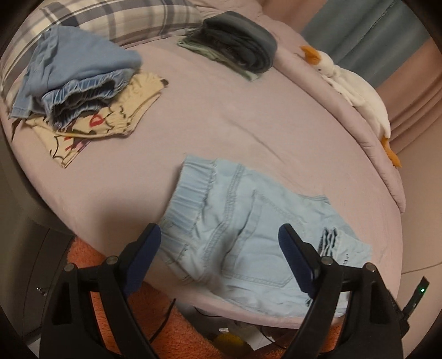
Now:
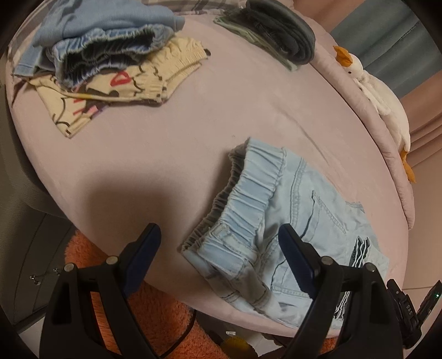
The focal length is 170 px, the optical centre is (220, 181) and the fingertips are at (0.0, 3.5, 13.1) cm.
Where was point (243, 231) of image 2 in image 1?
[183, 224]
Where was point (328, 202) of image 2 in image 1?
[276, 198]
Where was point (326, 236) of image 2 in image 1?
[274, 229]
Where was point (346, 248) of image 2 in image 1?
[305, 238]
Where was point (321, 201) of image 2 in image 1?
[265, 198]
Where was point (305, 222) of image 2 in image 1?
[244, 217]
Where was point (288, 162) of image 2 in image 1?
[222, 169]
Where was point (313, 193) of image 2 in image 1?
[254, 192]
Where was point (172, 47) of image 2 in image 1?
[134, 84]
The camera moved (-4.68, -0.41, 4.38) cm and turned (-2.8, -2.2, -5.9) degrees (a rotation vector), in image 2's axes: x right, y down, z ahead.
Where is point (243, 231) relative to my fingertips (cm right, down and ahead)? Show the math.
In image 1: (183, 224)
Lens distortion: small
With the camera's turn undone = (183, 224) rotated by (2.8, 2.2, 5.9) degrees = (186, 211)
Shift in x = 186 − 243 = -57 px
Pixels from centre = 186 − 220 = -34 px
Depth = (focal length × move right − pixels from centre × move ahead) ÷ shift = (170 × (-4.68) − (-34) × 4.38) ÷ (-57) = (-795.6 − (-148.92)) ÷ (-57) = -646.68 ÷ (-57) = 11.3 cm
Right of the camera ≈ 1.6 cm
Down from the camera ≈ 3.5 cm
Offset = (right, down, depth) − fingertips = (1.6, 3.5, 11.3) − (0.0, 3.5, 13.1) = (1.6, 0.0, -1.8) cm
Between the fingers? yes
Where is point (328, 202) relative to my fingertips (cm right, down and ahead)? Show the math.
In image 1: (276, 198)
Lens distortion: too large to triangulate
Depth by eye ≈ 15.9 cm
Right of the camera ≈ 11.8 cm
Down from the camera ≈ 2.4 cm
Offset = (right, down, depth) − fingertips = (11.8, 2.4, 15.9) − (0.0, 3.5, 13.1) = (11.8, -1.1, 2.8) cm
Between the fingers? no
